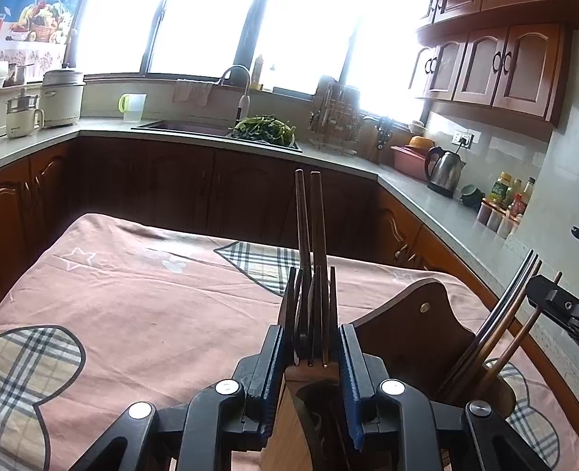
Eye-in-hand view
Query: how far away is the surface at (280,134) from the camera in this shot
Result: approx. 139cm
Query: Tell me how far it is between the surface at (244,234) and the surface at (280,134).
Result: approx. 52cm
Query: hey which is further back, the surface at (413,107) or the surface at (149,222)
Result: the surface at (413,107)
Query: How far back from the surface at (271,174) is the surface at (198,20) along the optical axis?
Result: approx. 27cm
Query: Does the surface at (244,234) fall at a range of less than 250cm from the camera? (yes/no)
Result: yes
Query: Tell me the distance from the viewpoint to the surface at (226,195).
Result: approx. 127cm
